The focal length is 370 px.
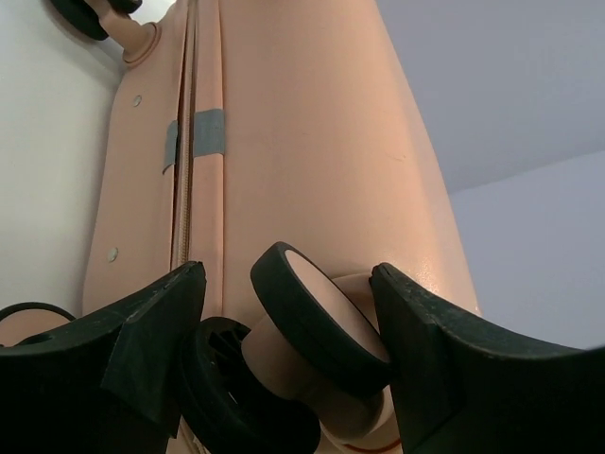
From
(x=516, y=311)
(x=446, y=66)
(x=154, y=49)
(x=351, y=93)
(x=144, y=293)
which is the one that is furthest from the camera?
(x=516, y=311)

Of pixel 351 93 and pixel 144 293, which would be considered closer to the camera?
pixel 144 293

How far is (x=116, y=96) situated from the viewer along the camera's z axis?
30.5 cm

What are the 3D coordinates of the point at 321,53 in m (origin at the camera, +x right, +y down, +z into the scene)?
(0.011, -0.095, 0.193)

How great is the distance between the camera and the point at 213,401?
0.298 ft

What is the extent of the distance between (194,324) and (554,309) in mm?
877

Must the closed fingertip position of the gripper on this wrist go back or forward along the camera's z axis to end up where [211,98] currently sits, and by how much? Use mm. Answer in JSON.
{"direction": "forward", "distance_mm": 67}

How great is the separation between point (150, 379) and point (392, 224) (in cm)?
10.5

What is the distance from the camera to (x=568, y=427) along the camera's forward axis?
4.7cm

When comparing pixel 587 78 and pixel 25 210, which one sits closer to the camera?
pixel 25 210

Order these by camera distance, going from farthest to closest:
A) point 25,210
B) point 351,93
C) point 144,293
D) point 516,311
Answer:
point 516,311
point 25,210
point 351,93
point 144,293

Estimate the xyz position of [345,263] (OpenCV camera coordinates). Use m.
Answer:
(0.018, 0.013, 0.148)

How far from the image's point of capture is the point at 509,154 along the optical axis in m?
0.823

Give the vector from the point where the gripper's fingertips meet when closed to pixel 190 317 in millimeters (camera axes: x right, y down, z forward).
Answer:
(-34, 14, -20)

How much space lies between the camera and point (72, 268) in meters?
0.243

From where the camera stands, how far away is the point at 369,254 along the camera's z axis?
5.76 inches

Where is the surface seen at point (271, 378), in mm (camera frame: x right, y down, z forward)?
(-8, 41, 102)

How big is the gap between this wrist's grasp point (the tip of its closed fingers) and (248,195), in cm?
4.8

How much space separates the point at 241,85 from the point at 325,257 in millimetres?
122

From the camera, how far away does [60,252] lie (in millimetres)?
239

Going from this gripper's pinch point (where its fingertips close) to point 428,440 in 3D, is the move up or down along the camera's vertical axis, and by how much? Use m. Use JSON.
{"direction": "down", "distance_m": 0.035}

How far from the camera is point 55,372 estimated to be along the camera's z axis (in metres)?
0.060

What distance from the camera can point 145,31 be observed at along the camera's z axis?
301 mm

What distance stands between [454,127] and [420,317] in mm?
761

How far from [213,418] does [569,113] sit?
0.887 meters

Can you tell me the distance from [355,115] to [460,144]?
0.715 m

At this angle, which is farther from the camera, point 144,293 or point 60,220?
point 60,220
